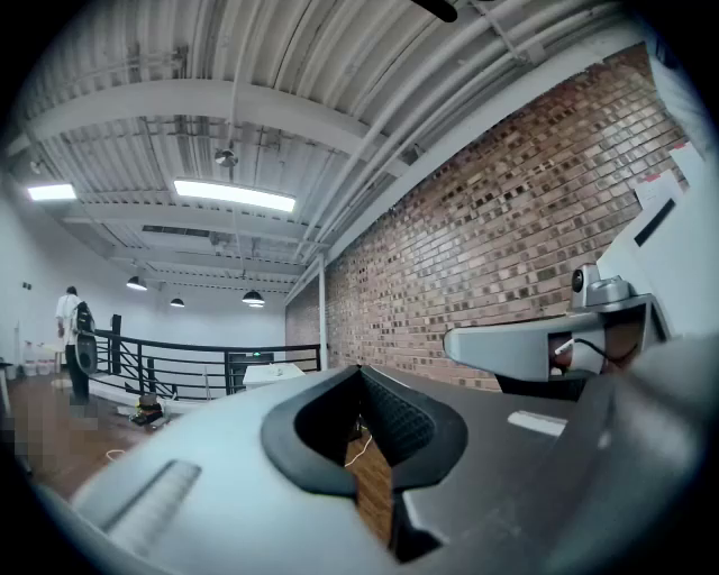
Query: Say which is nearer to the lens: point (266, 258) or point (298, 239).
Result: Of point (266, 258) and point (298, 239), the one in front from the camera's view is point (298, 239).
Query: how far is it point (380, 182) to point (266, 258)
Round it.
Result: From point (380, 182) to point (266, 258) it is 3.3 metres.
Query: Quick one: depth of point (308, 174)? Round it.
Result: From the lens, point (308, 174) is about 1.9 metres away.
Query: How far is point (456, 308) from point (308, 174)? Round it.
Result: The distance from point (456, 308) to point (308, 174) is 2.2 metres.
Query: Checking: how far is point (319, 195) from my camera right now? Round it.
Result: The z-distance from the camera to point (319, 195) is 2.3 metres.
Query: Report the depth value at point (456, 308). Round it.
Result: The camera is separated from point (456, 308) by 1.0 metres.
